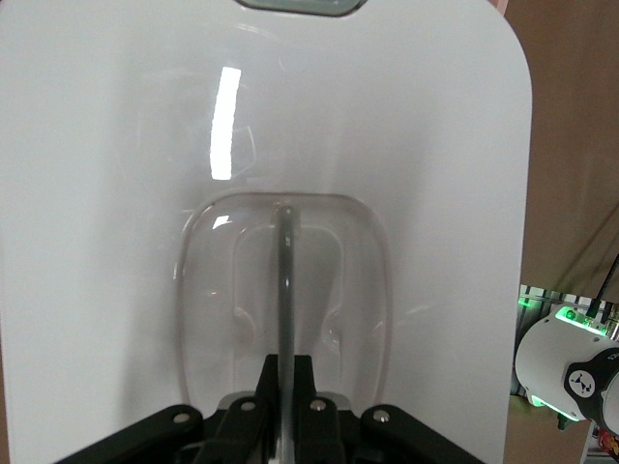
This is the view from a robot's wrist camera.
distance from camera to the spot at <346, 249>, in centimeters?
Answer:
Somewhere near 19.7 cm.
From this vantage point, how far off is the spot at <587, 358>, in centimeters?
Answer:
Maybe 55.0 cm.
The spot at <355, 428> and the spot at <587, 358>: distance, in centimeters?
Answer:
Around 60.3 cm.
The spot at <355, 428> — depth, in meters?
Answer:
Approximately 0.112 m.
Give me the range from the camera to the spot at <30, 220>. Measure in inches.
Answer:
The spot at <30, 220> sits about 6.4 in away.
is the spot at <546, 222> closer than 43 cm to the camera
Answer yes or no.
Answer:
no
